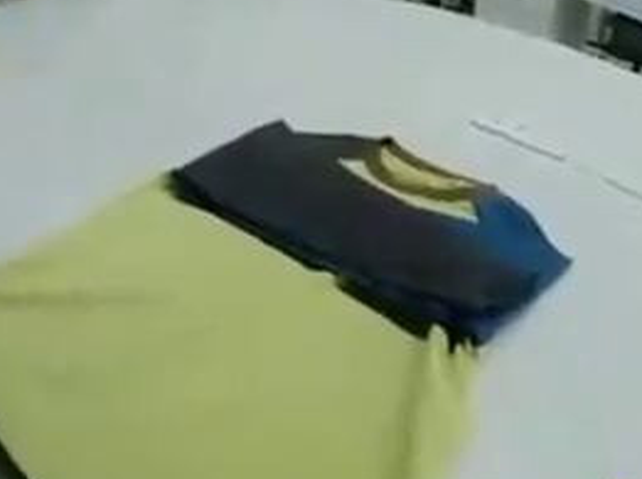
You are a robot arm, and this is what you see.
the spot at 436,25 vs the spot at 134,352 depth delta ... 715 mm
distance from camera to the yellow template sheet at 217,411 ... 278 mm
the spot at 188,200 depth value ... 448 mm
